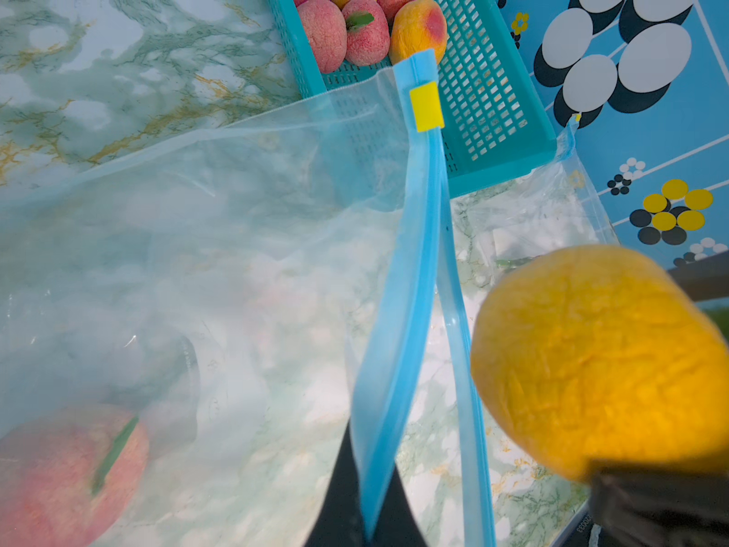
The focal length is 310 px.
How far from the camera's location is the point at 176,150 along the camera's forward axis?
0.29m

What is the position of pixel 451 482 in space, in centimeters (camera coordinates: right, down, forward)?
(9.0, 20.1, 32.8)

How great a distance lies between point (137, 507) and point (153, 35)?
15.69 inches

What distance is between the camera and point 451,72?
401mm

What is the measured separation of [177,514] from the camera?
0.24 meters

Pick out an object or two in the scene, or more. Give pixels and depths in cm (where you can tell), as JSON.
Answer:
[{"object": "pink peach", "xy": [50, 474]}, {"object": "zip-top bag", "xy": [192, 227], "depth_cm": 27.9}]

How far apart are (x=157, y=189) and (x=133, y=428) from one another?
18.8cm

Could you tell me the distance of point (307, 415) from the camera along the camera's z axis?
0.29m

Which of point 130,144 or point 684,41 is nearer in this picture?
point 130,144

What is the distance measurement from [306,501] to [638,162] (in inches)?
24.79

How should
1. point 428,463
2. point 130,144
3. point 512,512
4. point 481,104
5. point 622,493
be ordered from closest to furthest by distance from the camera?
1. point 622,493
2. point 130,144
3. point 428,463
4. point 512,512
5. point 481,104

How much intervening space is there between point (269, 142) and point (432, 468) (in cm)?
36.2

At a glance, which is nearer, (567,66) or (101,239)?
(101,239)

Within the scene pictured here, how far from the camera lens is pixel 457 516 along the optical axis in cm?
32.3

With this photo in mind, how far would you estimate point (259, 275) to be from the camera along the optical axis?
0.29 meters

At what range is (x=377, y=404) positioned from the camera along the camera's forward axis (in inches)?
3.03

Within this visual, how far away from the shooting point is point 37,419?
218 millimetres

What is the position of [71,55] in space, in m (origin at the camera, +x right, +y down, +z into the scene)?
(-0.272, -0.188, 0.268)
